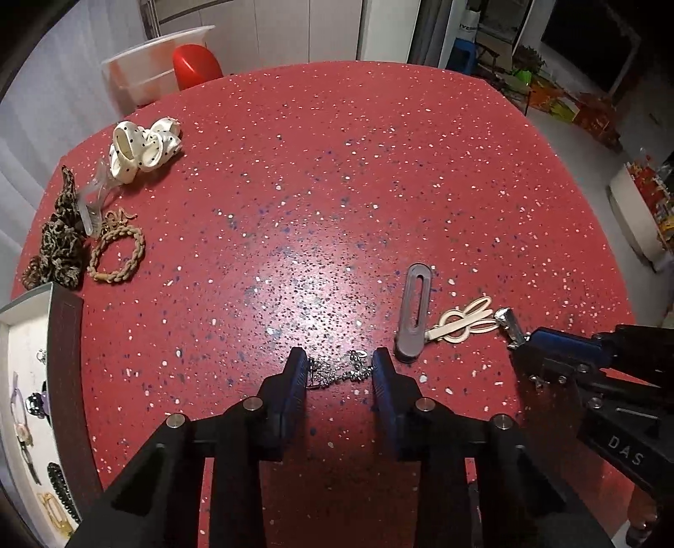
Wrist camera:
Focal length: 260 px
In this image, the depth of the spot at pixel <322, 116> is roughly 20.2cm.
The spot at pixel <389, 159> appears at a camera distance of 18.4cm.
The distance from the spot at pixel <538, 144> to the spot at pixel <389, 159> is 25.1cm.
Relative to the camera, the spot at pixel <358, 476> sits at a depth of 10.8cm.
